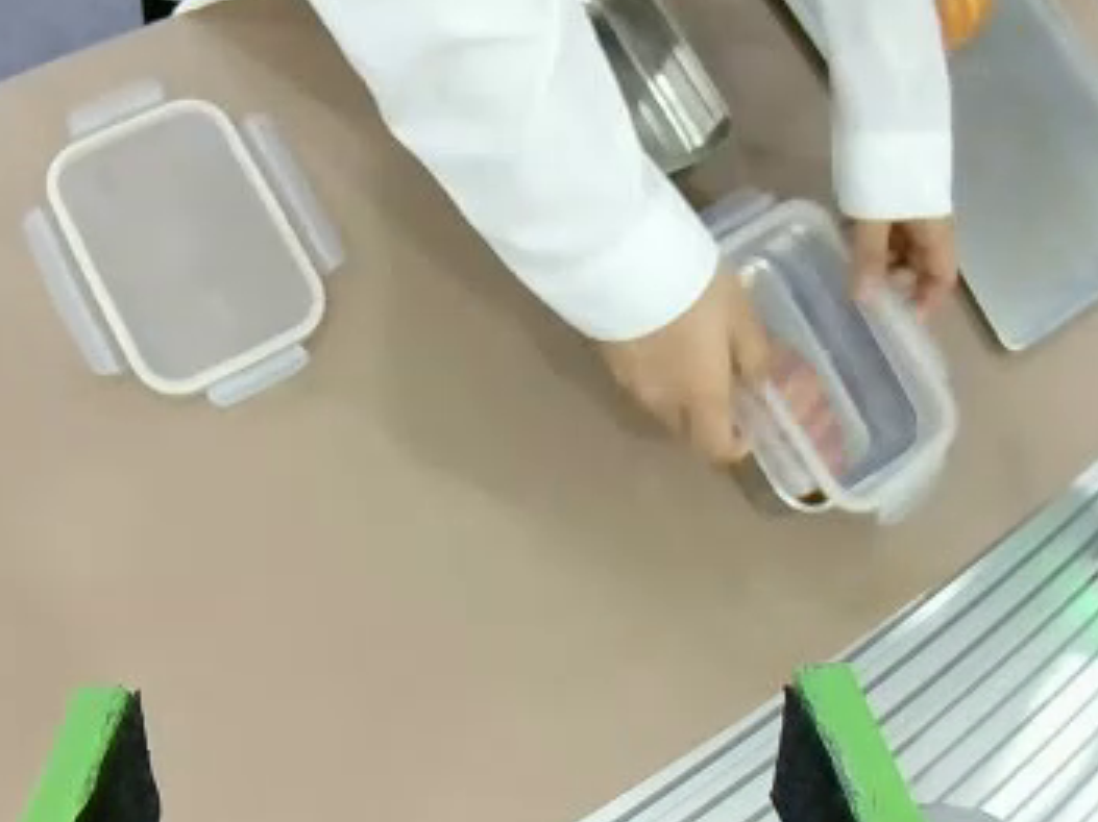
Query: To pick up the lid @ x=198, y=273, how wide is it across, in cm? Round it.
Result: Looks like 13 cm.
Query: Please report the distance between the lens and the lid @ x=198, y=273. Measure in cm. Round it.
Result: Depth: 70 cm.
